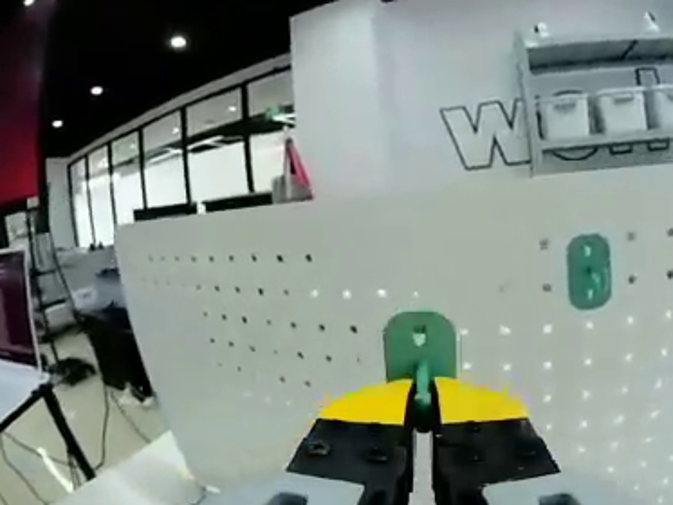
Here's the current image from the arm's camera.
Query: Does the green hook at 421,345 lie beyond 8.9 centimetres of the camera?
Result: yep
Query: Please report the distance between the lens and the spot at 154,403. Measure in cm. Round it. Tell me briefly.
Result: The z-distance from the camera to the spot at 154,403 is 215 centimetres.
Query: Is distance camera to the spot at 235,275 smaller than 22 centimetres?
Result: nope
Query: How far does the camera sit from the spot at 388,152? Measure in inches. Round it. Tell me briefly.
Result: Measured from the camera, the spot at 388,152 is 98 inches away.
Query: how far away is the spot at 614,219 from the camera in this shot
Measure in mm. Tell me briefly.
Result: In this image, the depth of the spot at 614,219 is roughly 167 millimetres.
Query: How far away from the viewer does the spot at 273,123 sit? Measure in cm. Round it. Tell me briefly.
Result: In camera coordinates, the spot at 273,123 has a depth of 367 centimetres.
